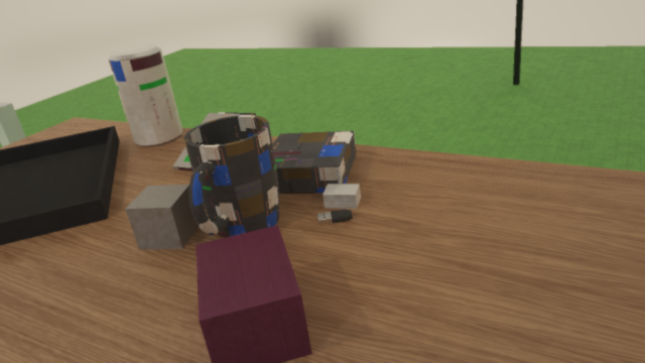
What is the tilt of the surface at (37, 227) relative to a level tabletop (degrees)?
90
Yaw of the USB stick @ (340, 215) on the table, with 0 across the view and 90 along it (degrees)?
3
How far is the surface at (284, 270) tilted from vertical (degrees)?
90
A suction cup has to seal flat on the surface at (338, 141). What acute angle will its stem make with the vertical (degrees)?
0
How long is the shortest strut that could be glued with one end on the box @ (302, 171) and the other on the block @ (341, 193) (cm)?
0.7
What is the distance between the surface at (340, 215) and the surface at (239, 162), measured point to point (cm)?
10.0
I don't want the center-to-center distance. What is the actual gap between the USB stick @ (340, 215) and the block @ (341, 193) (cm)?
1.1
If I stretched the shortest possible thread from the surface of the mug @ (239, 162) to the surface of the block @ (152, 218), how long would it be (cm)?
1.0
